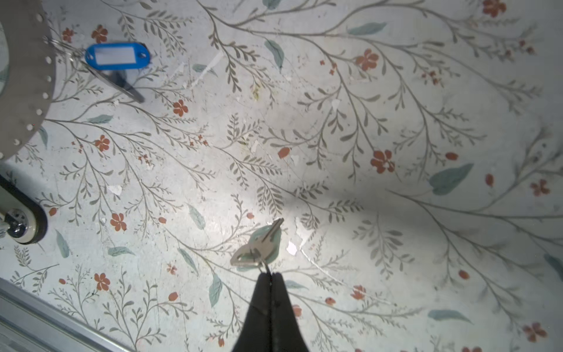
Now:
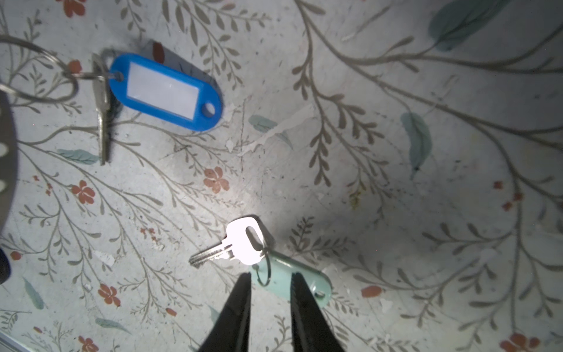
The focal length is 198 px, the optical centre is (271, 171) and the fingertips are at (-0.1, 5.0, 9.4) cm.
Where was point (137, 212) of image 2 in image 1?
[135, 146]
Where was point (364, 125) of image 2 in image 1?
[249, 53]
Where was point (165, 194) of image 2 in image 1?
[152, 127]
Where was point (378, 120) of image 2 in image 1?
[254, 48]
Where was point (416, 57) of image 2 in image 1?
[262, 15]
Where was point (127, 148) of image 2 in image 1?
[129, 105]
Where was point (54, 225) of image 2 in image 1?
[82, 175]
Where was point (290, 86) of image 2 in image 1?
[209, 45]
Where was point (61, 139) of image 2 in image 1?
[90, 112]
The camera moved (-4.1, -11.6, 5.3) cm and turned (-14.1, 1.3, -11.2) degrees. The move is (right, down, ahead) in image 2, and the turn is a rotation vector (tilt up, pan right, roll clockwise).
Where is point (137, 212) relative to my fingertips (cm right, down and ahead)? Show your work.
Same point in image 1: (135, 146)
Lens distortion: small
Without the rotation = (135, 146) rotated by (14.1, -1.3, 11.2) degrees = (130, 63)
Shift in y = 63 − 212 = -149 px
Pixels from centre = 63 − 171 = -108 px
Depth = (focal length × move down − pixels from centre × move ahead) / shift = (198 × (-11.6) − (-108) × 5.3) / (-149) = (-2296.8 − (-572.4)) / (-149) = -1724.4 / (-149) = 11.6 cm
Right of the camera = (x − centre x) × depth / focal length = (137 − 271) × 11.6 / 198 = -7.9 cm
Down from the camera = (y − centre y) × depth / focal length = (212 − 171) × 11.6 / 198 = 2.4 cm
From the fingertips = (right, down, depth) − fingertips = (-7.9, 2.4, 11.6) − (-0.1, 5.0, 9.4) = (-7.8, -2.6, 2.2) cm
Between the fingers? no
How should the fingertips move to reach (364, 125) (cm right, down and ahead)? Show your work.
Same point in image 1: (249, 53)
Lens distortion: small, but non-square pixels can throw off triangulation
Estimated depth ≈ 8.8 cm
Right of the camera = (x − centre x) × depth / focal length = (364 − 271) × 8.8 / 198 = 4.1 cm
Down from the camera = (y − centre y) × depth / focal length = (125 − 171) × 8.8 / 198 = -2.0 cm
From the fingertips = (right, down, depth) − fingertips = (4.1, -2.0, 8.8) − (-0.1, 5.0, 9.4) = (4.2, -7.0, -0.6) cm
Between the fingers? no
